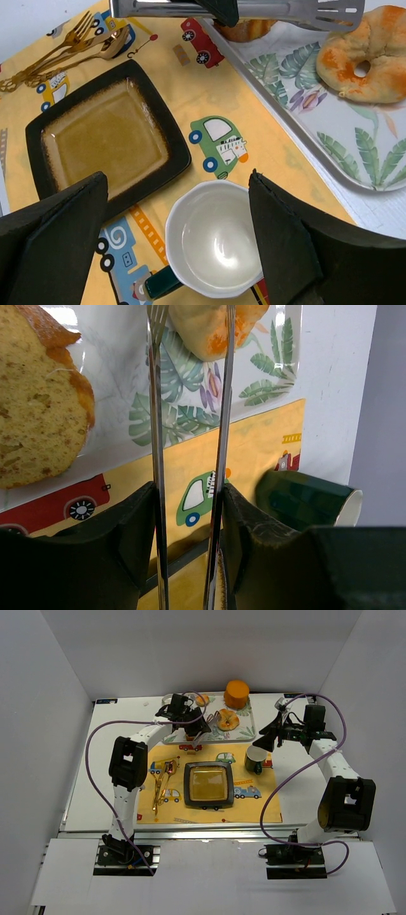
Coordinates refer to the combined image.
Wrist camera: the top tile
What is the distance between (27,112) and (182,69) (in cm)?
26.2

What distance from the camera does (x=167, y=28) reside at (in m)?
0.45

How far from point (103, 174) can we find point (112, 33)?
0.41 meters

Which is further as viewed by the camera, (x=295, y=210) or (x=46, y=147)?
(x=46, y=147)

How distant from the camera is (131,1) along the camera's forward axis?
0.961ft

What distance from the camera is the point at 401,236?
0.950 feet

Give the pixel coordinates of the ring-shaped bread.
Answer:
(370, 52)

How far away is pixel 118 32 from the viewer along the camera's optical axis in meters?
0.45

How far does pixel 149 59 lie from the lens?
1.439 ft

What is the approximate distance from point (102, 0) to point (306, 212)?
1.816 feet

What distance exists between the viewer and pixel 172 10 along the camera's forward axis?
0.30 meters

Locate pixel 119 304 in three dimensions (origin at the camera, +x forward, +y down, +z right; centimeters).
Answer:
(32.3, 16.8, -9.2)

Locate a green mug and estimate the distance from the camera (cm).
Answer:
(213,240), 24.5 cm

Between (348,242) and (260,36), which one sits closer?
(348,242)

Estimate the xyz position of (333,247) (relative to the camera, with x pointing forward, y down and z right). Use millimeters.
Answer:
(66, 21, 29)

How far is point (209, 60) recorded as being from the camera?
1.359ft

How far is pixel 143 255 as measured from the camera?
33.7cm

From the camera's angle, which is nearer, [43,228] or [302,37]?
[43,228]

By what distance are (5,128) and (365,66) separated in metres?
0.52

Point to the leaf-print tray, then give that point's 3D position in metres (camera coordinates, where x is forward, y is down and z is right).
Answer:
(303, 112), at (0.353, -0.047, 0.119)
